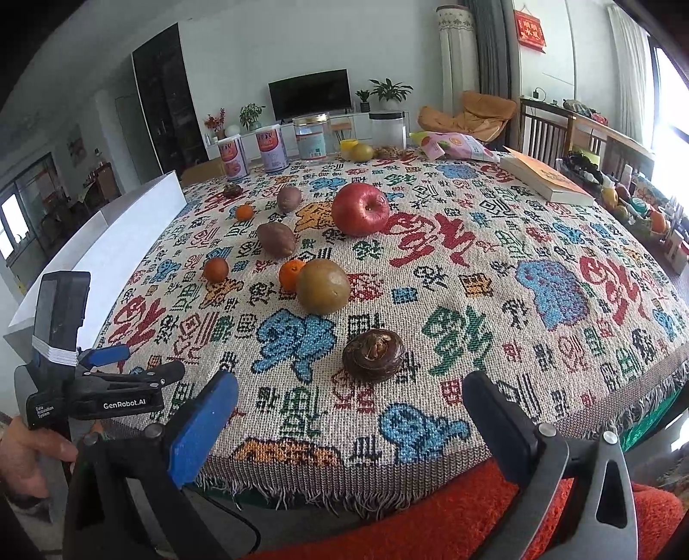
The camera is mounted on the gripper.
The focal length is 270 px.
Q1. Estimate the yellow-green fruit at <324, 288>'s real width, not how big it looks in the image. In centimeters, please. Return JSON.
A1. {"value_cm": 4.7}

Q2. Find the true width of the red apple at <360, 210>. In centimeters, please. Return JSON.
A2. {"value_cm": 6.8}

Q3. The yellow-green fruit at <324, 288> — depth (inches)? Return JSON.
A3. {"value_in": 8.8}

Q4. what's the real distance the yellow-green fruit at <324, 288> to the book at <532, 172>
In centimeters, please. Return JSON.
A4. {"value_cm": 50.8}

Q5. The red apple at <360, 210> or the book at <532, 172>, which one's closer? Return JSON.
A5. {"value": "red apple"}

